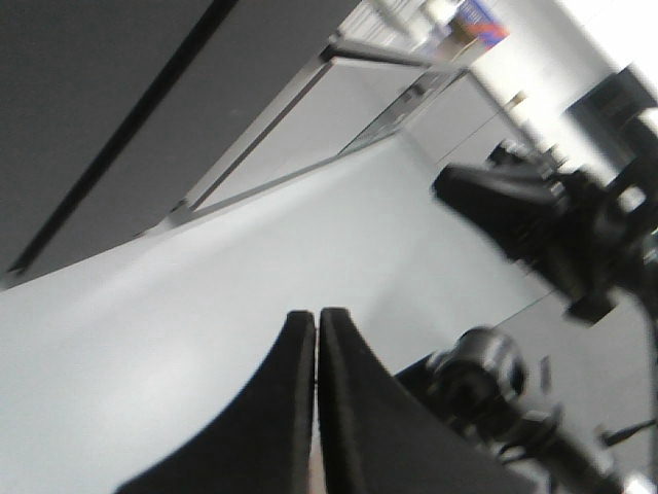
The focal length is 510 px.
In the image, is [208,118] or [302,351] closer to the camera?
[302,351]

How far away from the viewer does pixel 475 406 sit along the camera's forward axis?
1.472 feet

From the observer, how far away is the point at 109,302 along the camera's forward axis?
1.335 m

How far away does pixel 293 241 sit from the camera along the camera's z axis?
2051 millimetres

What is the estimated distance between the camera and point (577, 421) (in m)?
0.481

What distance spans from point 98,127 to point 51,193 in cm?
18.4

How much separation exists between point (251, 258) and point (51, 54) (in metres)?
1.198

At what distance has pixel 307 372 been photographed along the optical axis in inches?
3.45

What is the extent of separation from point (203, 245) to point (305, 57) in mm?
769

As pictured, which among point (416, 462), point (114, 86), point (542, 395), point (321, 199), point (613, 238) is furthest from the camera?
point (321, 199)

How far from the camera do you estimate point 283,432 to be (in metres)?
0.068

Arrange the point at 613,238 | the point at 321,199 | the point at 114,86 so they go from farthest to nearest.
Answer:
the point at 321,199
the point at 114,86
the point at 613,238

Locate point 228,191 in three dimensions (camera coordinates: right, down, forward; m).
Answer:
(-0.310, -0.123, 1.813)

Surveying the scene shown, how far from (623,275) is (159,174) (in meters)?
1.038

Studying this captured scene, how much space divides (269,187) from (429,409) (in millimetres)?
1702

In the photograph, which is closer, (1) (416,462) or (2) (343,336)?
(1) (416,462)

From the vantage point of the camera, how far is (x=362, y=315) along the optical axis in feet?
6.864

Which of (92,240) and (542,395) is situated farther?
(92,240)

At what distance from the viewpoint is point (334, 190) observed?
8.251ft

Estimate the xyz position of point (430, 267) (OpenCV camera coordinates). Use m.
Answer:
(0.656, 0.234, 2.868)

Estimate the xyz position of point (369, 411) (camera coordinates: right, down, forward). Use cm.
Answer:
(0.8, 2.7, 7.5)

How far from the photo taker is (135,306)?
4.529 ft

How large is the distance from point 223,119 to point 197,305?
616 millimetres
